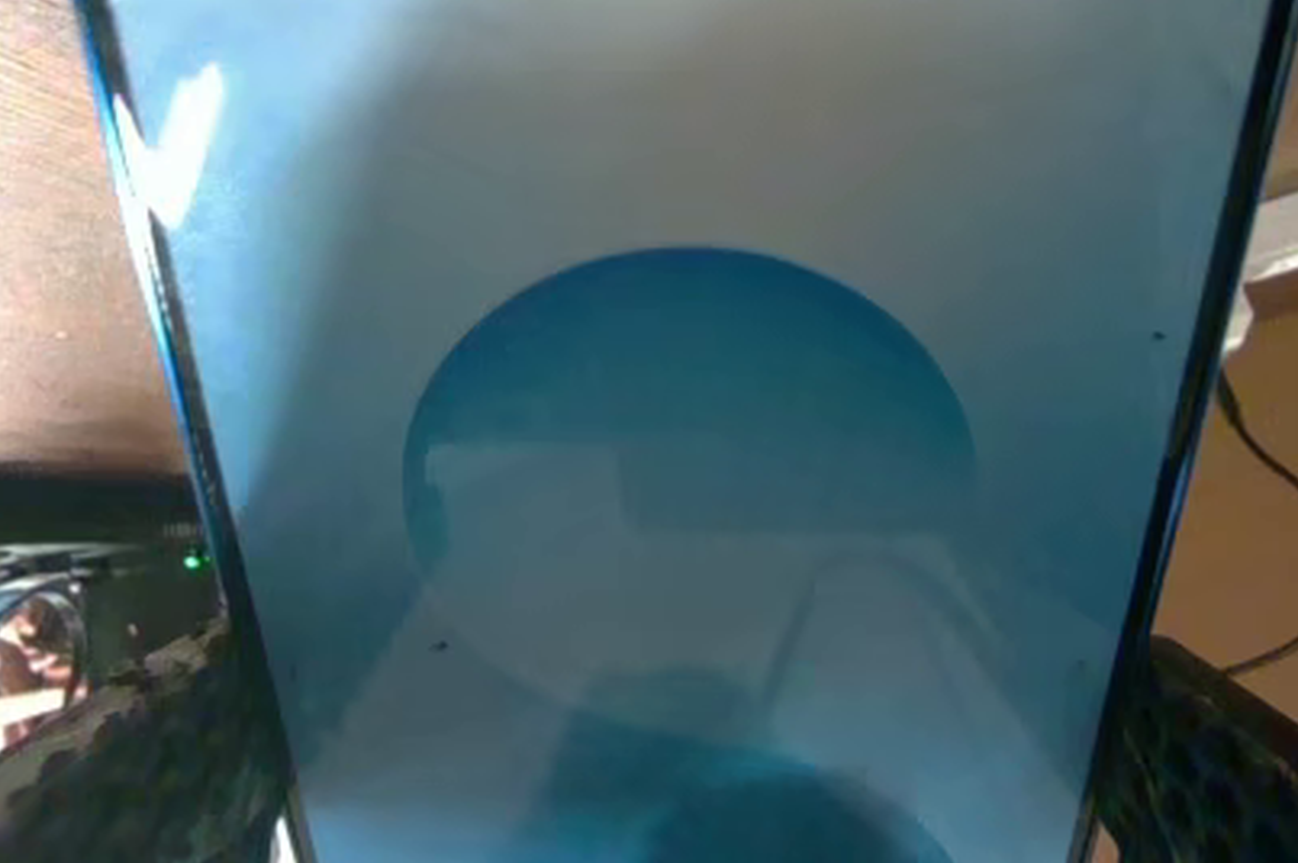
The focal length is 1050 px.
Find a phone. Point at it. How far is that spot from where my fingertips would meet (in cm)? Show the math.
Where the fingertips would meet: pixel (703, 684), depth ≈ 9.5 cm
Phone: pixel (687, 120), depth ≈ 6.8 cm
Forward = object depth - fingertip depth = 6.8 - 9.5 = -2.7 cm
Right of the fingertips ≈ -0.1 cm
Down from the fingertips ≈ -4.6 cm
Total distance = √(forward² + right² + down²) = √((-2.7)² + (-0.1)² + (-4.6)²) = 5.3 cm
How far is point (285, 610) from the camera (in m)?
0.086
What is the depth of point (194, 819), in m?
0.076
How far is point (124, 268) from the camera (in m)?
0.267
